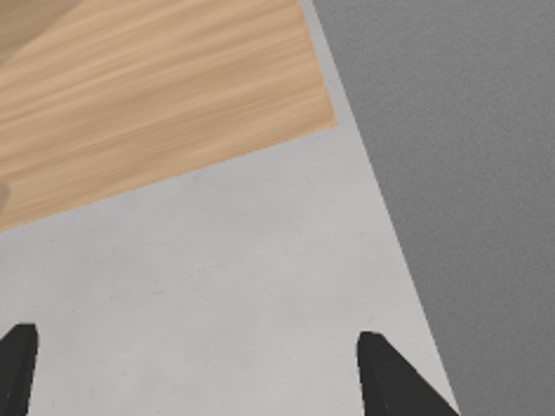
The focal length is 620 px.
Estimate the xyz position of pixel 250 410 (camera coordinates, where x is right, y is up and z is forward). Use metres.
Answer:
(-0.013, -0.087, 0.277)

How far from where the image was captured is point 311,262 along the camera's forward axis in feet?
1.03

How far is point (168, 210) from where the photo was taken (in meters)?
0.36

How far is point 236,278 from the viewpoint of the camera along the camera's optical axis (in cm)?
32.1

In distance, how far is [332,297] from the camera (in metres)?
0.30

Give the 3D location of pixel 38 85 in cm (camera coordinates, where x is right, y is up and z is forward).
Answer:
(-8.6, 4.4, 21.1)

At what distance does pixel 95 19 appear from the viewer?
0.641 ft

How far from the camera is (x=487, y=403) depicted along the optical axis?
7.409ft

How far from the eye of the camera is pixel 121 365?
1.007 ft

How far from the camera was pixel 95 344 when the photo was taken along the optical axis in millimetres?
319

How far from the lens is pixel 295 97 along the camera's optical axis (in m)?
0.23
